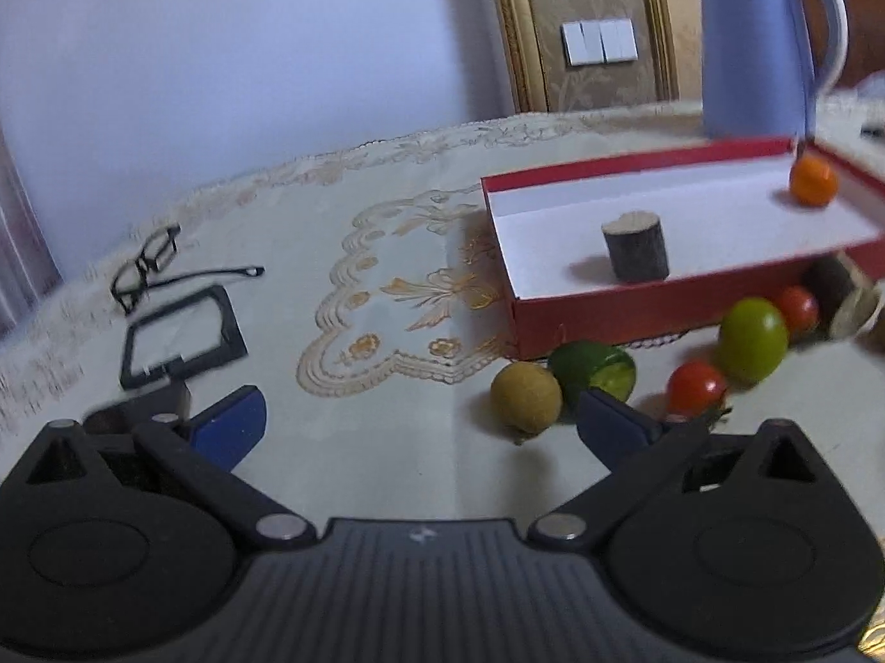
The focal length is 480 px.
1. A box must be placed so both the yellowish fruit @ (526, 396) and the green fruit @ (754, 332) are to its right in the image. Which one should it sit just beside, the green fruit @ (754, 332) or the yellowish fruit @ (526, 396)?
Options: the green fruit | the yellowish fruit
the yellowish fruit
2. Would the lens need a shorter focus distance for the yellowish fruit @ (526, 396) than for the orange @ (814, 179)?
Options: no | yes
yes
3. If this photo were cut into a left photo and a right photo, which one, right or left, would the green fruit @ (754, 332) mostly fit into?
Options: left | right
right
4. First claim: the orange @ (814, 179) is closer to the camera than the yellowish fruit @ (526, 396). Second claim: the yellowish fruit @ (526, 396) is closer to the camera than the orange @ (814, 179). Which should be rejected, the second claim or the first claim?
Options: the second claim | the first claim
the first claim
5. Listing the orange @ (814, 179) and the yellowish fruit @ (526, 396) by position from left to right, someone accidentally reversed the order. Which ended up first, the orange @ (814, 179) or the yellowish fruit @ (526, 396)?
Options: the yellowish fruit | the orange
the orange
